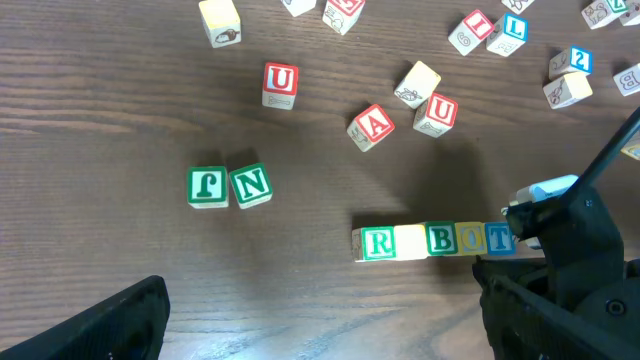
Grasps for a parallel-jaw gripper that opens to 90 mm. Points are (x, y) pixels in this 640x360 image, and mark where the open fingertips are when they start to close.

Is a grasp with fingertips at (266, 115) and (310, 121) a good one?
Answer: No

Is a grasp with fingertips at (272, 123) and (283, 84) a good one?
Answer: No

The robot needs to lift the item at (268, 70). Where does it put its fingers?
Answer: [[251, 87], [305, 95]]

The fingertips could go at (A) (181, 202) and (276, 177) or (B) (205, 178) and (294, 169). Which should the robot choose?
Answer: A

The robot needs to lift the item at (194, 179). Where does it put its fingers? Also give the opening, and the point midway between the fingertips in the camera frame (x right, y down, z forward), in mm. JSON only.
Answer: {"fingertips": [[231, 161], [233, 220]], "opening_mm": 53, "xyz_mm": [-80, 9, 287]}

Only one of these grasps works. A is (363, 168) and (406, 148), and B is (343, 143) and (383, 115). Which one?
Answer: B

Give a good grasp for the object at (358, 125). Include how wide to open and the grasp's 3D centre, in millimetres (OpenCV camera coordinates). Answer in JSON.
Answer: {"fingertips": [[333, 116], [397, 148]], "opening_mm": 71, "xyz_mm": [43, -47, 324]}

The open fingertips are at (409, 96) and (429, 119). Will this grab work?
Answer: No

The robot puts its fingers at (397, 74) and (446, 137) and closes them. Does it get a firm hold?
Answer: Yes

